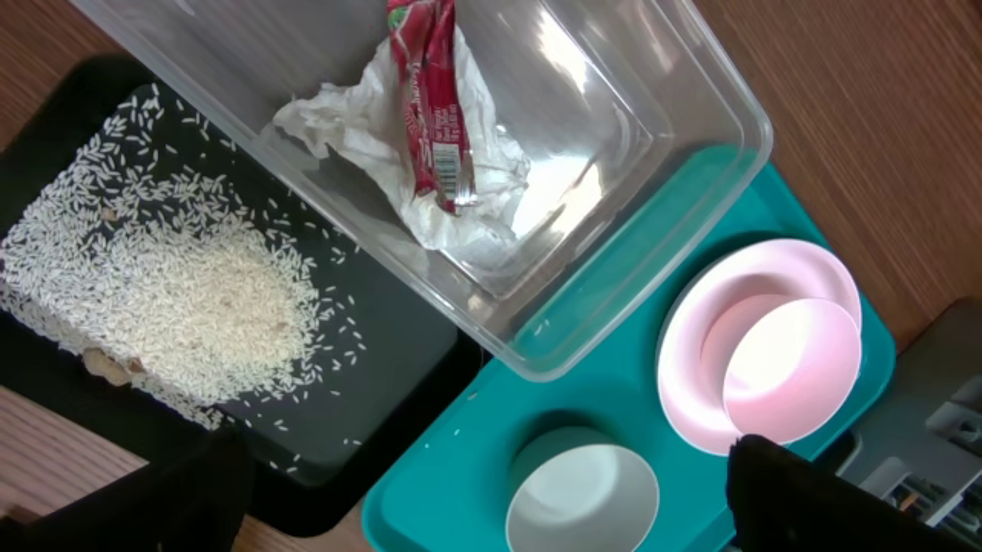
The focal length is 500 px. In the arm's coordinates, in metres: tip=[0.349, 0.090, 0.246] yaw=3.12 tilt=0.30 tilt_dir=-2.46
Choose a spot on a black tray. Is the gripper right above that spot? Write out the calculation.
Black tray: at (301, 500)
Where the gripper would land: (407, 241)
Gap right in the image: about -0.082 m
Gap up in the image: about -0.192 m
Image right, in the arm's axes = (cos(yaw), sin(yaw)) = (cos(3.12), sin(3.12)) = (-1.000, 0.022)
Image up, in the arm's axes = (-sin(yaw), cos(yaw)) = (-0.022, -1.000)
Move = gap right * image right + gap up * image up = -0.082 * (-1.000, 0.022) + (-0.192) * (-0.022, -1.000) = (0.086, 0.190) m
New position = tip + move = (0.349, 0.090) + (0.086, 0.190) = (0.435, 0.280) m
Length of the move = sqrt(0.086^2 + 0.190^2) = 0.209 m
Lined up (within 0.02 m)? 0.209 >= 0.02, so no
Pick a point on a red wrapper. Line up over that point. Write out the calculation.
Red wrapper: at (421, 23)
Where the gripper would land: (407, 241)
Gap right in the image: about 0.010 m
Gap up in the image: about 0.119 m
Image right, in the arm's axes = (cos(yaw), sin(yaw)) = (cos(3.12), sin(3.12)) = (-1.000, 0.022)
Image up, in the arm's axes = (-sin(yaw), cos(yaw)) = (-0.022, -1.000)
Move = gap right * image right + gap up * image up = 0.010 * (-1.000, 0.022) + 0.119 * (-0.022, -1.000) = (-0.013, -0.119) m
New position = tip + move = (0.349, 0.090) + (-0.013, -0.119) = (0.336, -0.029) m
Length of the move = sqrt((-0.013)^2 + (-0.119)^2) = 0.120 m
Already lined up (within 0.02 m)? 0.120 >= 0.02, so no
